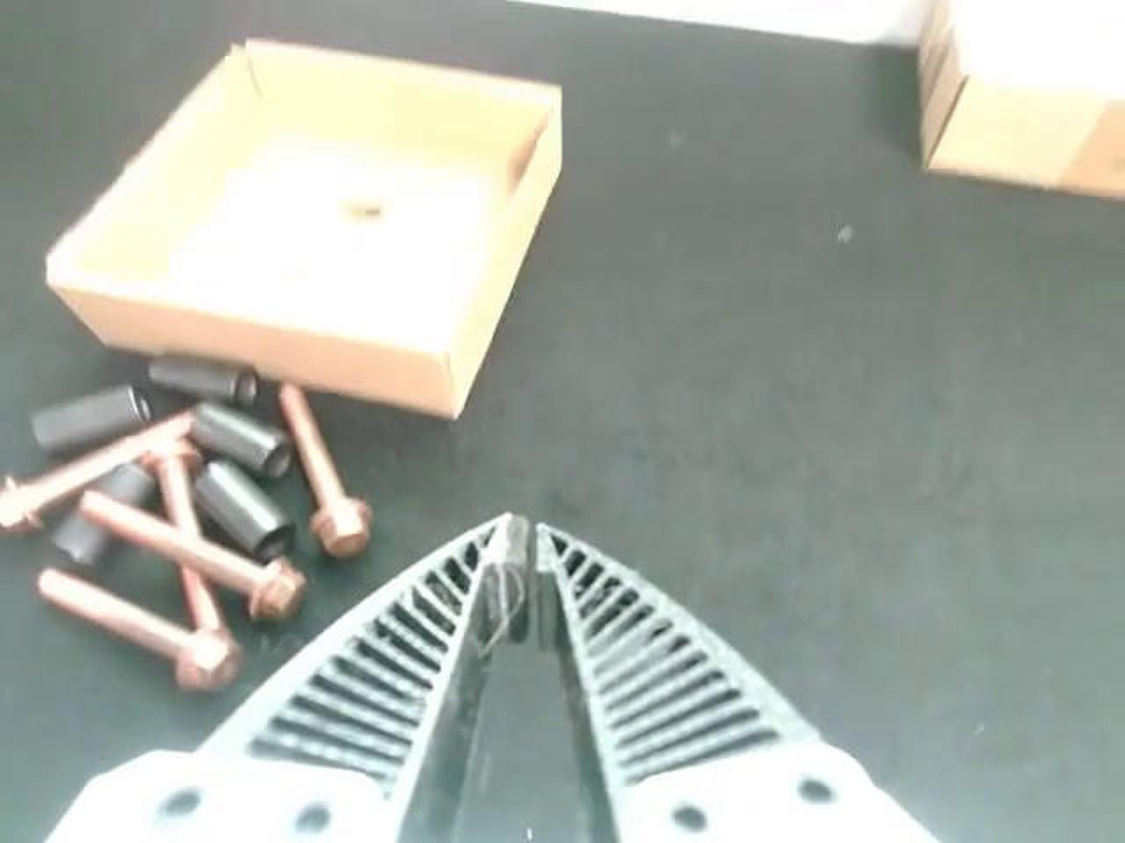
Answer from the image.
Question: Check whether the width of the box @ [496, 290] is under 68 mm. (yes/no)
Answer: No.

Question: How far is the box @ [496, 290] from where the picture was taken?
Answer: Approximately 322 mm.

